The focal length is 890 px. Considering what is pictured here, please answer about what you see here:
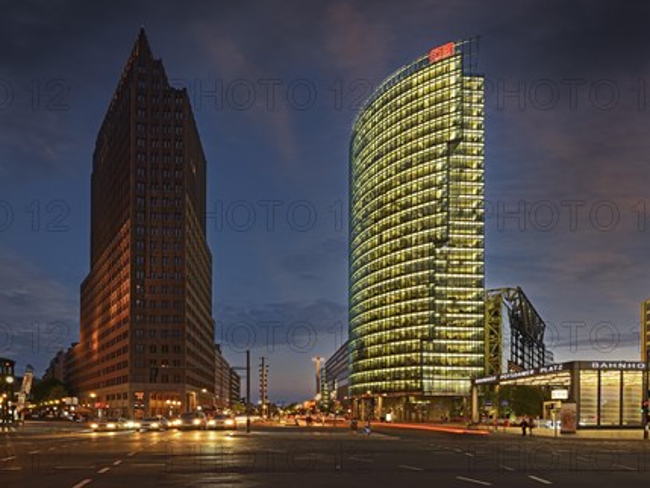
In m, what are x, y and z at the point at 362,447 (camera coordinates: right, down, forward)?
(1.90, 10.24, 44.66)

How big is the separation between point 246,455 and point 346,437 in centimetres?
2755

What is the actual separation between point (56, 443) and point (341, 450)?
17.9 metres

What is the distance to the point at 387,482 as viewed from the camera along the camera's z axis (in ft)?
76.2

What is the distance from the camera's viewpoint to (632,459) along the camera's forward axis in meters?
35.2

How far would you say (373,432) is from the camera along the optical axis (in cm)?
7607

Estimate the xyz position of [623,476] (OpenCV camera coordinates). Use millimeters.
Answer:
(8565, 6683, 25620)

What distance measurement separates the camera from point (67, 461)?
3175 centimetres

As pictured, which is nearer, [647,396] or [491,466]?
[491,466]

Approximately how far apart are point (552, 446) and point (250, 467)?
25.7 m

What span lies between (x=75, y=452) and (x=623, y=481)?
24044mm

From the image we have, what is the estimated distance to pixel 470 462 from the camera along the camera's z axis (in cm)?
3204

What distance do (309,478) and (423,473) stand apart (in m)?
4.08

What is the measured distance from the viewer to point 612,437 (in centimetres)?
6725

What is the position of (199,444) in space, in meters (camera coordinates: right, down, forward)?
(-6.48, 10.35, 45.73)

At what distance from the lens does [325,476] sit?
25.0m

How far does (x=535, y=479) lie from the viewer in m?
24.2

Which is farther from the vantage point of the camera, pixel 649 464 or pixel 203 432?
pixel 203 432

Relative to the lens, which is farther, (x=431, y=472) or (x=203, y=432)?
(x=203, y=432)

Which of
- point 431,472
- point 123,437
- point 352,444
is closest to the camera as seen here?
point 431,472

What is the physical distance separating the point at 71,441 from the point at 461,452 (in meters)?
24.3

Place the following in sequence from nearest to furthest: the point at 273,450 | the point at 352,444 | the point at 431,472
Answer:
1. the point at 431,472
2. the point at 273,450
3. the point at 352,444

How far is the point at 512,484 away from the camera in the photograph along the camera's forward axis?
74.7 ft
